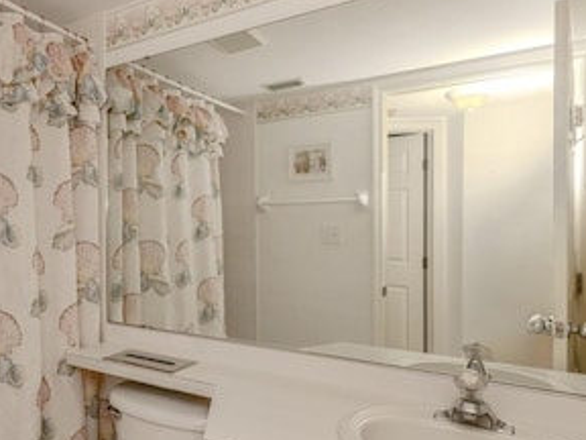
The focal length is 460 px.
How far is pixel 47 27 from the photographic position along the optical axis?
1.62 metres

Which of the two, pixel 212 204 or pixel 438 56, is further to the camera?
pixel 212 204

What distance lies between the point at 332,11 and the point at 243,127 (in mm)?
455

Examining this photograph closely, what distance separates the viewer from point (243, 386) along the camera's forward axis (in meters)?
1.33

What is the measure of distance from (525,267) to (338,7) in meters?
0.87

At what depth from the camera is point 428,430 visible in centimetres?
117

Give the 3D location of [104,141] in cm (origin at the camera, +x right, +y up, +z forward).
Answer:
(-80, 33, 179)

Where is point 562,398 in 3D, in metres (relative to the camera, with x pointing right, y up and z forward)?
(0.55, -0.39, 1.20)

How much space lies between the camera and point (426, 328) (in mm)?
1392

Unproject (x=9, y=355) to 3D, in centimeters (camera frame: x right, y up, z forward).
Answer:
(-96, -46, 136)

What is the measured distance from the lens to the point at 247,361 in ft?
5.04

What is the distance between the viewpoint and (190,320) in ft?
5.56

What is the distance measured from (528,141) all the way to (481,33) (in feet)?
1.01

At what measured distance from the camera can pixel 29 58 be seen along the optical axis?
4.68 feet

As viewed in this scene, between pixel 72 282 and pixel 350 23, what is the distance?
1.29 m

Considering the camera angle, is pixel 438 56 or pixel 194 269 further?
pixel 194 269

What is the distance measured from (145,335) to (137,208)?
1.69ft

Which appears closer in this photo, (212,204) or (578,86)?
(578,86)

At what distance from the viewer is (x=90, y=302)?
1704 millimetres

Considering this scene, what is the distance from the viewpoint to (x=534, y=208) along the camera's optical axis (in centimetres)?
134

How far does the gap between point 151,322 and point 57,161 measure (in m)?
0.73
